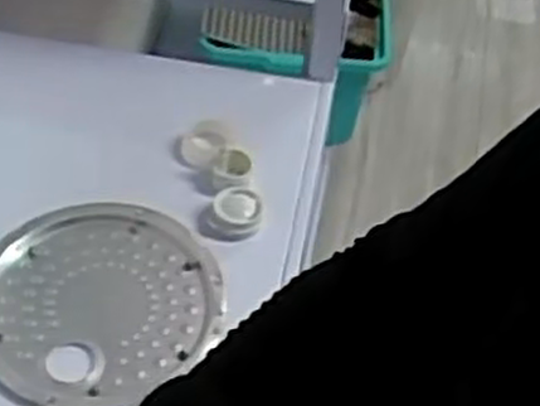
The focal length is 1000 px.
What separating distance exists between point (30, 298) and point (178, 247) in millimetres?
121

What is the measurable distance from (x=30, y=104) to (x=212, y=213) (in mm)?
196

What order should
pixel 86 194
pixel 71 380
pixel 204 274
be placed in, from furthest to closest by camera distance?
pixel 86 194 → pixel 204 274 → pixel 71 380

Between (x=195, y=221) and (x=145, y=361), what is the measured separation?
14.4 cm

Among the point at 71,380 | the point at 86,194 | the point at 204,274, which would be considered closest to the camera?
the point at 71,380

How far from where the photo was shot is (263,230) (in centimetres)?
79.2

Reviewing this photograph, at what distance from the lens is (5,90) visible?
2.874ft

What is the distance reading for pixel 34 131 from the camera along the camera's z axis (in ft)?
2.89

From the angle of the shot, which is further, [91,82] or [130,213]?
[91,82]

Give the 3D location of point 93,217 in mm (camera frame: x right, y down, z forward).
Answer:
(-140, 12, 794)

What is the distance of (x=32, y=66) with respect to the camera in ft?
2.97

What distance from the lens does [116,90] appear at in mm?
914

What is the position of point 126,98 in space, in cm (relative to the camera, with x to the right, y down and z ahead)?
(-13.0, -9.4, 91.5)

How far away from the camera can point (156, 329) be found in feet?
2.41

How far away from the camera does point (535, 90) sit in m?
2.74

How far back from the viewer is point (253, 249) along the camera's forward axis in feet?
2.60

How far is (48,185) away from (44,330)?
0.652 ft

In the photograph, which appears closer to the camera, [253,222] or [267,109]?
[253,222]

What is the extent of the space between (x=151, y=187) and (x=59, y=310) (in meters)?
0.21

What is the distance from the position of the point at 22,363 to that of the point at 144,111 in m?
0.30

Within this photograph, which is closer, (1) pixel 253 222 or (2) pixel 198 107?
(1) pixel 253 222

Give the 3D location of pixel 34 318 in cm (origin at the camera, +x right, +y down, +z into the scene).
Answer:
(-17.3, 8.4, 73.0)

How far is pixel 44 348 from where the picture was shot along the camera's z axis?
714 mm
